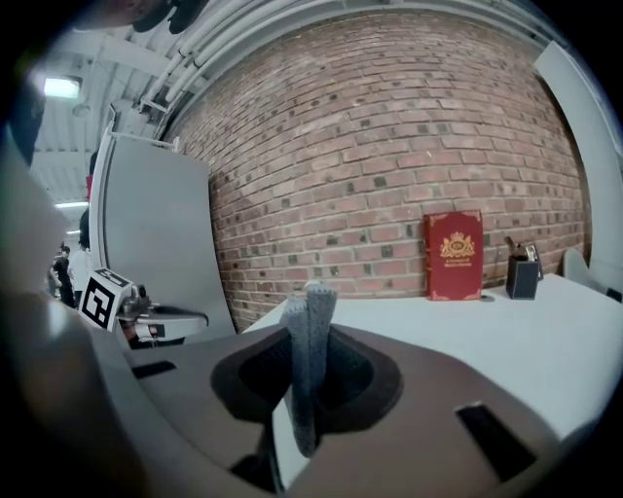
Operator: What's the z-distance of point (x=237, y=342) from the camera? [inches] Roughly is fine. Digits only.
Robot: 3
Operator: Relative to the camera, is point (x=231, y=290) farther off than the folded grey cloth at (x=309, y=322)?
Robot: yes
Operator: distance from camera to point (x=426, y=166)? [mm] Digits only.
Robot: 384
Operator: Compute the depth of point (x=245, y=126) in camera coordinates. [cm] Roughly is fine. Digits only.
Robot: 61
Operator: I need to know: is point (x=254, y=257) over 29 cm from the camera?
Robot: yes
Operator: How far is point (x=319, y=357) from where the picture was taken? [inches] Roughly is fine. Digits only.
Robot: 4
